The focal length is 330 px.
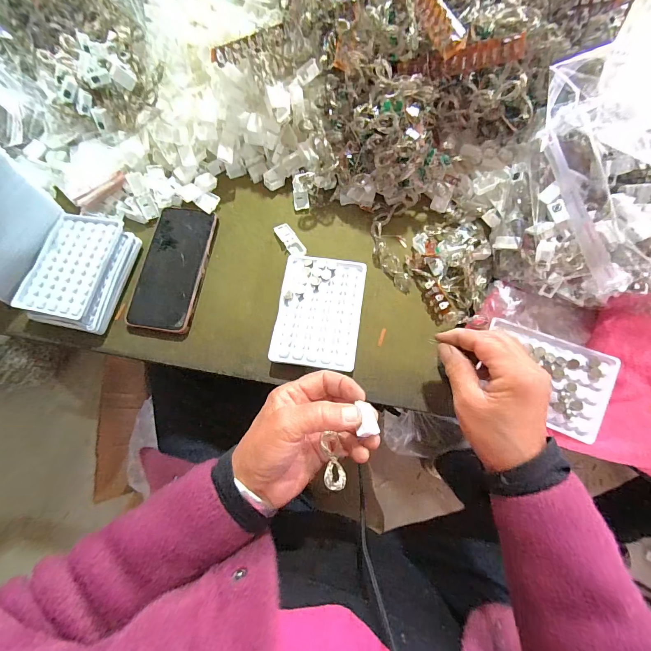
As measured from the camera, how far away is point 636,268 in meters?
0.302

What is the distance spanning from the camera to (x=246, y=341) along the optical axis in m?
0.391

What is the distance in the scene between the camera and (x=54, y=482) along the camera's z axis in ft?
3.529

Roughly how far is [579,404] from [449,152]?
31.3 cm

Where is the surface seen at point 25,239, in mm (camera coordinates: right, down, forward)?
(-348, -99, 383)

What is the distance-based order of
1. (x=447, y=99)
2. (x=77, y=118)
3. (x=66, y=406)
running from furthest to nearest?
(x=66, y=406) > (x=77, y=118) > (x=447, y=99)

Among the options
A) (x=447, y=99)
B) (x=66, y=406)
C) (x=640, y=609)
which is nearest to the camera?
(x=640, y=609)

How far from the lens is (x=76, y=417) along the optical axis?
1089mm

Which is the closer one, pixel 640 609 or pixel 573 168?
pixel 640 609

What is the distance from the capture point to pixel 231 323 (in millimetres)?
397

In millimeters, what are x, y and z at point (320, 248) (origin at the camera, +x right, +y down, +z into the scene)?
(-7, -98, 423)

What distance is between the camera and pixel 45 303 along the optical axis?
382 millimetres

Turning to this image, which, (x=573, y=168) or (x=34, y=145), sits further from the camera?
(x=34, y=145)

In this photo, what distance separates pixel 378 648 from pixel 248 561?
0.354 feet

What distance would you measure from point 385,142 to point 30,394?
1347 mm

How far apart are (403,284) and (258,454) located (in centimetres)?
25.4

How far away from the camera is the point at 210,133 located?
413 millimetres

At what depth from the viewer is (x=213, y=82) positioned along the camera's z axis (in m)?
0.393

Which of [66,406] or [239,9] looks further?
[66,406]

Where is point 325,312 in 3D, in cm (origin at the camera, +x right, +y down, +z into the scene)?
(0.0, -1.4, 38.2)

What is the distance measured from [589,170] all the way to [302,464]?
1.327 feet

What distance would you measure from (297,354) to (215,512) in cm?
16.7

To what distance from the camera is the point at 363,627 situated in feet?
0.782
